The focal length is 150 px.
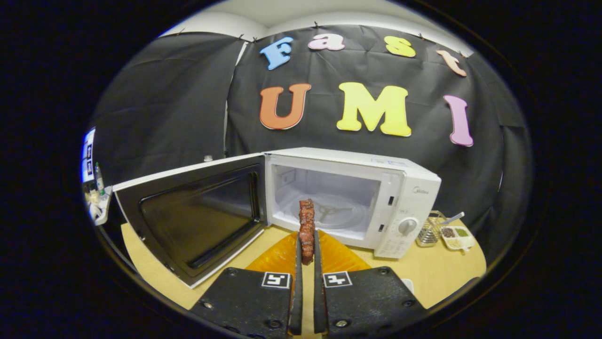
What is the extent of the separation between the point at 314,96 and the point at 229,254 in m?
0.810

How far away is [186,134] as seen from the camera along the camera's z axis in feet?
2.279

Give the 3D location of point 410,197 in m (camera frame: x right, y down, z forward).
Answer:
(0.209, 0.054, 0.235)

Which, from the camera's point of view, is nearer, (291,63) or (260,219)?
(260,219)

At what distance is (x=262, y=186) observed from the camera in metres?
0.404

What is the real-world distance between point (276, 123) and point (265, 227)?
0.594 m

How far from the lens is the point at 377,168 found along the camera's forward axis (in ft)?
0.938

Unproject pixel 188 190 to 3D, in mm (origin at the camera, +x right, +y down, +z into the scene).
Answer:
(-187, 33, 193)

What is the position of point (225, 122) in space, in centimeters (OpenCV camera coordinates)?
(-52.8, -39.4, 87.8)

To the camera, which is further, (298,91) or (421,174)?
(298,91)

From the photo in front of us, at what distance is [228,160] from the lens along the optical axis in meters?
0.299

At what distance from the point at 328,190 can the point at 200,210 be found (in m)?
0.517

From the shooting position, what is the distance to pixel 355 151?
2.199 feet

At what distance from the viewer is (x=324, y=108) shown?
680 millimetres

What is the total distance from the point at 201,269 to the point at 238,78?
42.91 inches

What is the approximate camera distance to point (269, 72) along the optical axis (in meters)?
0.689

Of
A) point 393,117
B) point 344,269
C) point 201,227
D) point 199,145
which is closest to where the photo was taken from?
point 344,269

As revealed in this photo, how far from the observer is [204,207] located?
0.751ft

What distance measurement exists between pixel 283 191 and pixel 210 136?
0.662 m

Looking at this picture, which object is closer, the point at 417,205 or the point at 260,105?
the point at 417,205

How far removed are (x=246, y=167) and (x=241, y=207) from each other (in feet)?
0.364

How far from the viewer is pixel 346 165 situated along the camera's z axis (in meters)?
0.317

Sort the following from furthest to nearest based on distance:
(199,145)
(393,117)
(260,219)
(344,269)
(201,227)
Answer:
(199,145) → (393,117) → (260,219) → (201,227) → (344,269)
